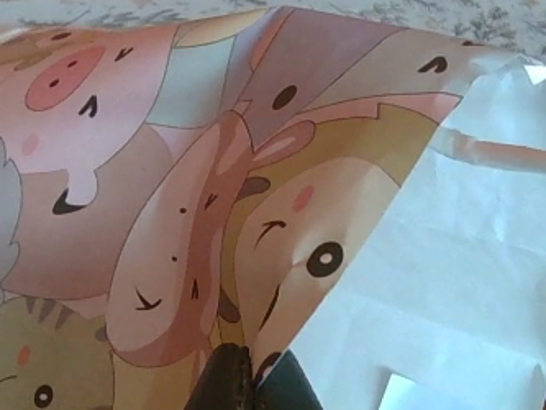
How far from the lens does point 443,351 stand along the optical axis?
16.5 centimetres

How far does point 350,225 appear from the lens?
0.104 m

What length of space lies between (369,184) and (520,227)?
7.9 centimetres

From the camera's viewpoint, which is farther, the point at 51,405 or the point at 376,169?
the point at 51,405

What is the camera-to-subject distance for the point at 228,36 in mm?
171

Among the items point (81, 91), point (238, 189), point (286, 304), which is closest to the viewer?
point (286, 304)

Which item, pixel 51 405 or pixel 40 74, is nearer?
pixel 51 405

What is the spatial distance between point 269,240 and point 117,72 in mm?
95

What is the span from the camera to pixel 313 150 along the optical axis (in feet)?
0.404

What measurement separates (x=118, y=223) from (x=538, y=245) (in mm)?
109

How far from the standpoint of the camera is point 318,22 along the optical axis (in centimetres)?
15.2

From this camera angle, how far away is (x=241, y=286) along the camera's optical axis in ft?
0.376

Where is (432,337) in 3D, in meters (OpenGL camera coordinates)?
(0.039, -0.033, -0.165)

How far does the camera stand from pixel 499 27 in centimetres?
49.3

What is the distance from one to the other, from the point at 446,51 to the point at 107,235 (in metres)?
0.094

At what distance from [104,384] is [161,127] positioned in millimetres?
68

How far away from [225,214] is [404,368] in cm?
6.3

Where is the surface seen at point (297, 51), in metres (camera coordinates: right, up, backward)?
(0.006, 0.037, -0.151)

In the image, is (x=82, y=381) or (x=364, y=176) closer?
(x=364, y=176)

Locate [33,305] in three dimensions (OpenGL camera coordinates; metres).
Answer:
(-0.062, -0.026, -0.164)

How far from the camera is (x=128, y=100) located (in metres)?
0.178

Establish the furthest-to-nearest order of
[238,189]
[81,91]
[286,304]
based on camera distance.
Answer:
[81,91]
[238,189]
[286,304]

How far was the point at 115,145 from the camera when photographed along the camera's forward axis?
17.5 cm
